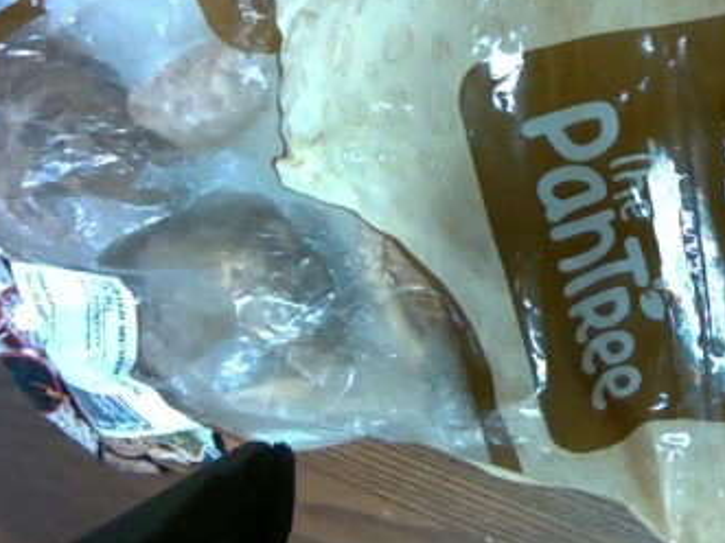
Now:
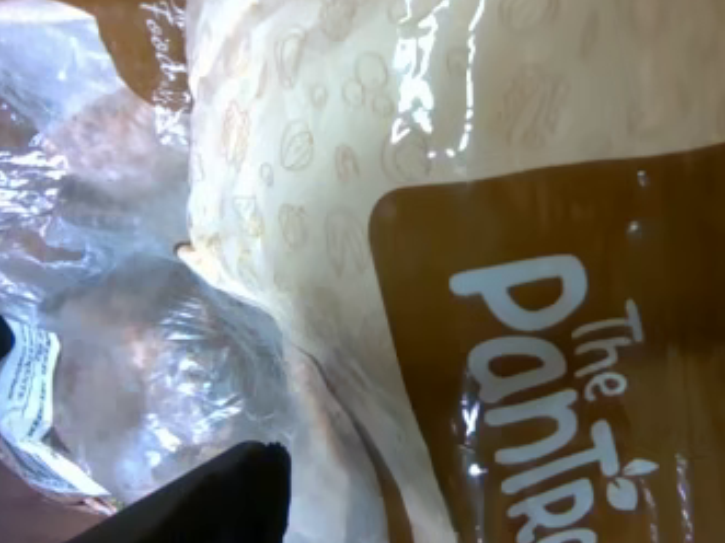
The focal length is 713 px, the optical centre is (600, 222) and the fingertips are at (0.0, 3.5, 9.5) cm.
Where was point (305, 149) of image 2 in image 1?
[405, 44]
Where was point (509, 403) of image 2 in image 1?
[566, 221]
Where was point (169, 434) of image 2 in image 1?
[260, 340]
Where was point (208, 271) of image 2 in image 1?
[305, 173]
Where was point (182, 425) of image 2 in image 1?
[272, 330]
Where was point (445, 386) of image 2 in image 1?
[521, 210]
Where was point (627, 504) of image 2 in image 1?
[656, 314]
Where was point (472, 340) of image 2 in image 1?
[540, 171]
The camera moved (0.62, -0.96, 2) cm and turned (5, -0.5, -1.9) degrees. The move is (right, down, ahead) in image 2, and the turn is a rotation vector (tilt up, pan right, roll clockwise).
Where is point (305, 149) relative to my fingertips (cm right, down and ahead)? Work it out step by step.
In image 1: (405, 44)
Lens distortion: small
Corrected for the turn = (405, 44) rotated by (-5, 0.5, 1.9) degrees = (420, 103)
Disparity in x = 420 - 305 = 115 px
Pixels from centre = 420 - 600 = -180 px
Depth = (focal length * move right - pixels from centre * move ahead) / disparity = (713 * 0.62 - (-180) * 2) / 115 = (442.06 - (-360)) / 115 = 802.06 / 115 = 7.0 cm
Right of the camera = (x - centre x) * depth / focal length = (305 - 600) * 7.0 / 713 = -2.9 cm
Down from the camera = (y - centre y) * depth / focal length = (149 - 222) * 7.0 / 713 = -0.7 cm
From the fingertips = (right, down, depth) - fingertips = (-2.9, -0.7, 7.0) - (0.0, 3.5, 9.5) = (-2.9, -4.2, -2.5) cm
Between the fingers? no
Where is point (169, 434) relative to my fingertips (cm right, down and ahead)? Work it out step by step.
In image 1: (260, 340)
Lens distortion: small
Corrected for the turn = (260, 340) rotated by (-5, 0.5, 1.9) degrees = (257, 393)
Disparity in x = 257 - 169 = 88 px
Pixels from centre = 257 - 600 = -343 px
Depth = (focal length * move right - pixels from centre * move ahead) / disparity = (713 * 0.62 - (-343) * 2) / 88 = (442.06 - (-686)) / 88 = 1128.06 / 88 = 12.8 cm
Right of the camera = (x - centre x) * depth / focal length = (169 - 600) * 12.8 / 713 = -7.7 cm
Down from the camera = (y - centre y) * depth / focal length = (434 - 222) * 12.8 / 713 = 3.8 cm
From the fingertips = (right, down, depth) - fingertips = (-7.7, 3.8, 12.8) - (0.0, 3.5, 9.5) = (-7.7, 0.3, 3.3) cm
Between the fingers? no
